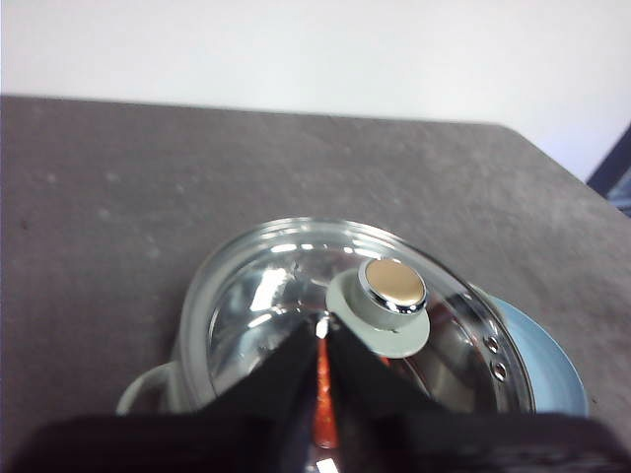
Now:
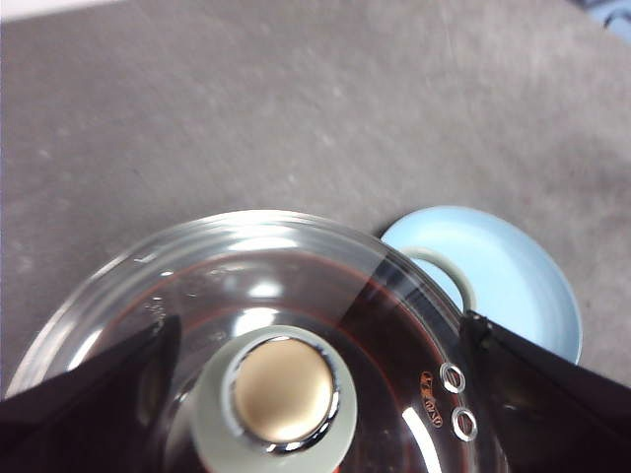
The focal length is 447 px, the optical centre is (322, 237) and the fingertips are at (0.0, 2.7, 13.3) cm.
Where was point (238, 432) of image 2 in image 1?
[369, 292]
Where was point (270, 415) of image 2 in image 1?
[388, 289]
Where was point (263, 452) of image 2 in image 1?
[383, 305]
